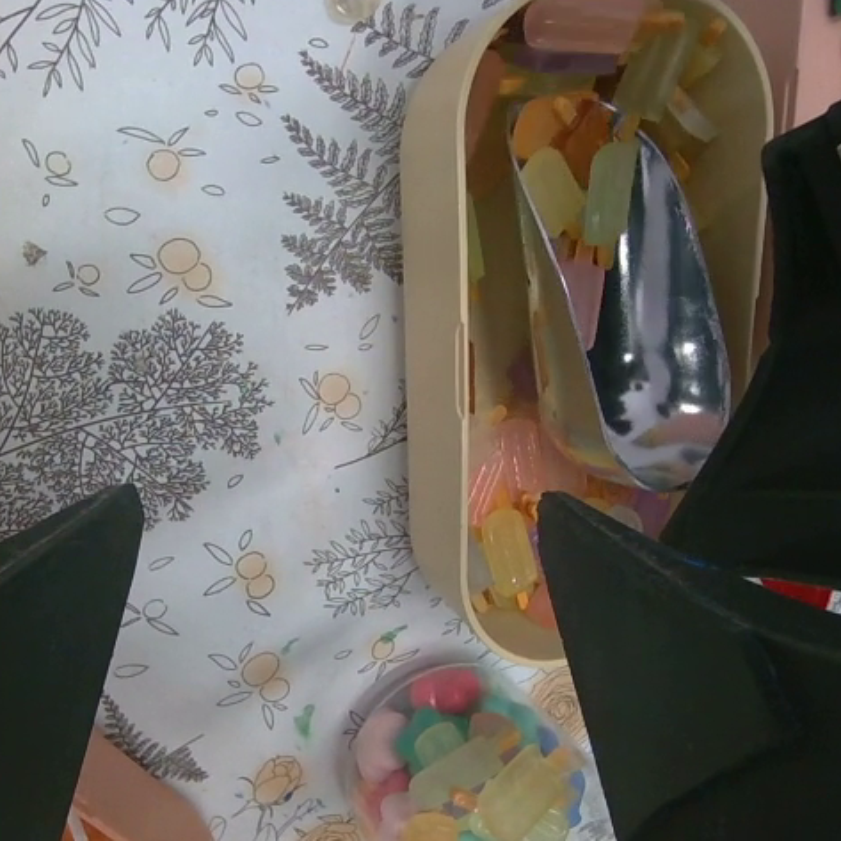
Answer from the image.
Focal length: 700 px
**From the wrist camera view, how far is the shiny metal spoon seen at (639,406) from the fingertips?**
9.8 cm

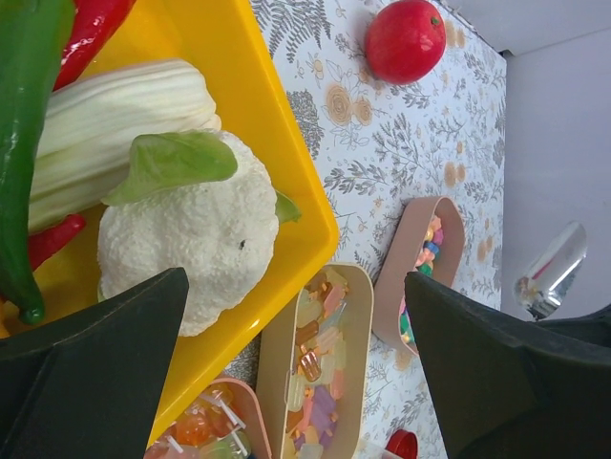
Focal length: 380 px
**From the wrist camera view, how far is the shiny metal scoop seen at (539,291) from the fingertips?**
34.6 cm

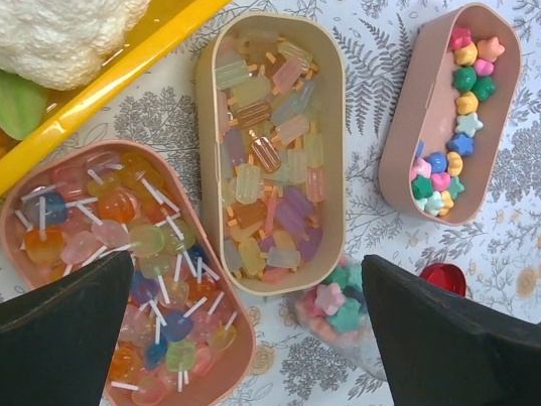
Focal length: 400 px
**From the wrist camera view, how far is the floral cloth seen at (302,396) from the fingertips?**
25.9 cm

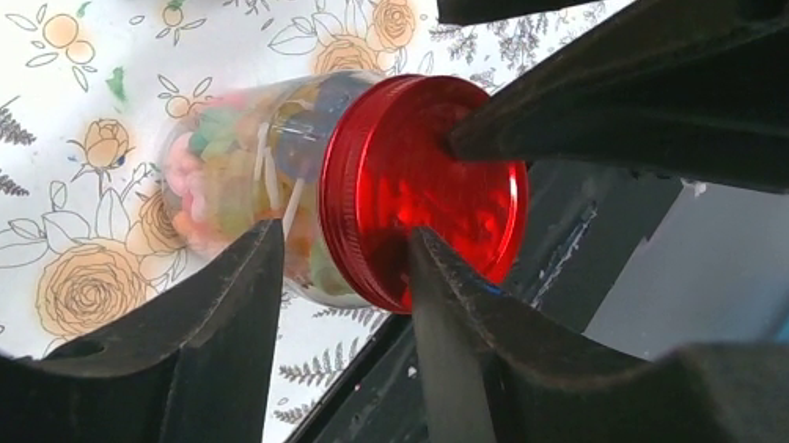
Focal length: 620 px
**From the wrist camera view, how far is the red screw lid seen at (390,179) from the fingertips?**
1.8 cm

